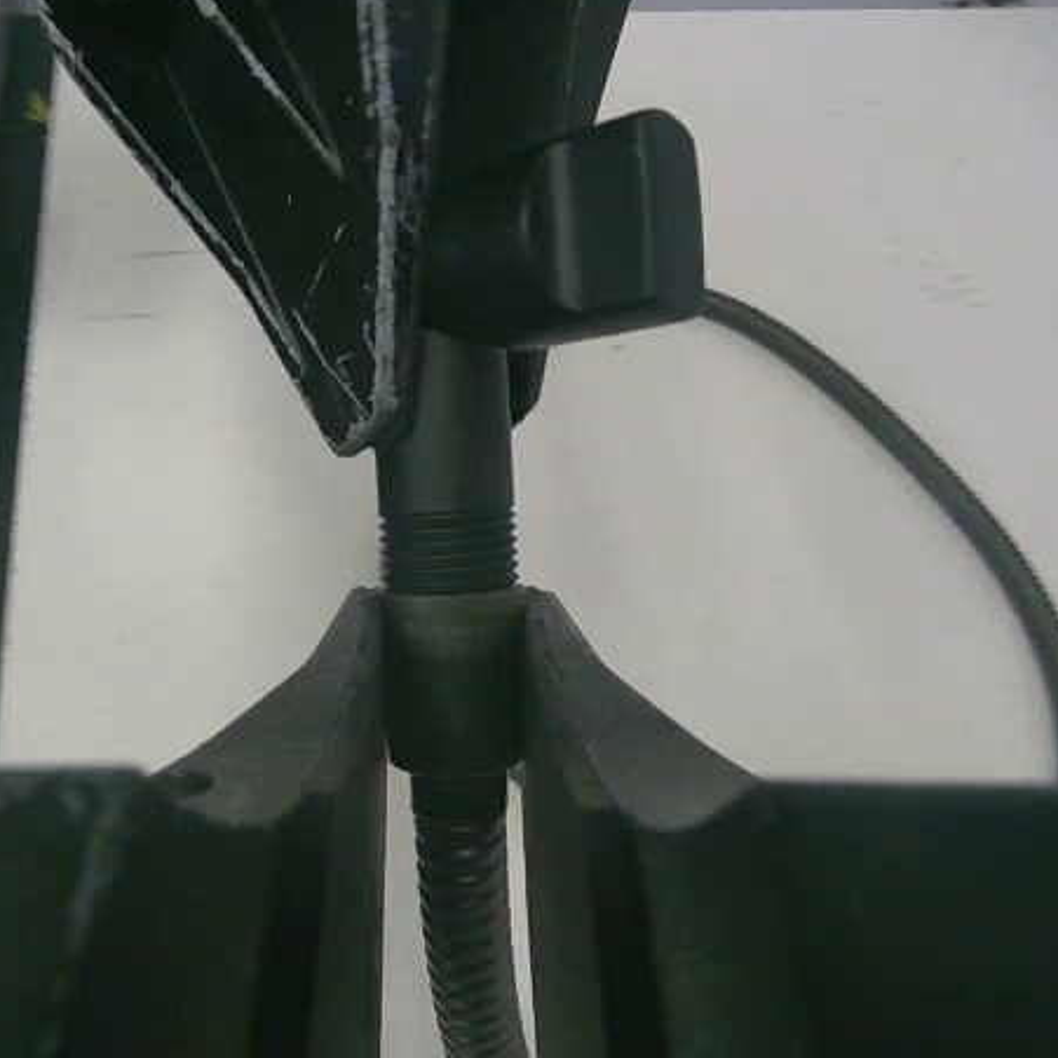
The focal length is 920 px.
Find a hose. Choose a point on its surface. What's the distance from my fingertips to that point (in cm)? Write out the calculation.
Where the fingertips would meet: pixel (462, 616), depth: about 14.9 cm
Hose: pixel (460, 812), depth: about 13.3 cm
Forward = object depth - fingertip depth = 13.3 - 14.9 = -1.6 cm
Right of the fingertips: about 0.0 cm
Down from the fingertips: about 2.7 cm
Total distance = sqrt(forward^2 + right^2 + down^2) = sqrt((-1.6)^2 + 0.0^2 + 2.7^2) = 3.1 cm
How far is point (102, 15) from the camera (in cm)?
13.2
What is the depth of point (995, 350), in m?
0.470
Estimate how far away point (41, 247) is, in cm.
45.4
